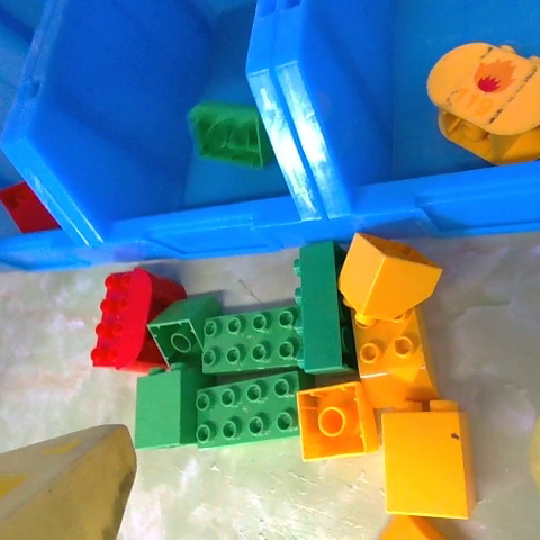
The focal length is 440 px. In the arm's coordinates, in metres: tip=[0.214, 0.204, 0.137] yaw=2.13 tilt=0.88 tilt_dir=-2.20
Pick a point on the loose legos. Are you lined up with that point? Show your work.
Loose legos: at (254, 377)
Going straight down, the gripper lands at: (432, 436)
Gap right in the picture ≈ -0.100 m
Gap up in the picture ≈ 0.033 m
Picture right, in the arm's axes = (cos(yaw), sin(yaw)) = (cos(2.13), sin(2.13)) = (-0.531, 0.848)
Picture up, in the arm's axes = (-sin(yaw), cos(yaw)) = (-0.848, -0.531)
Move = gap right × picture right + gap up × picture up = -0.100 × (-0.531, 0.848) + 0.033 × (-0.848, -0.531) = (0.025, -0.102) m
New position = tip + move = (0.214, 0.204) + (0.025, -0.102) = (0.239, 0.102) m
Distance to move = √(0.025² + (-0.102)²) = 0.105 m
Lined up (within 0.02 m)? 0.105 ≥ 0.02, so no
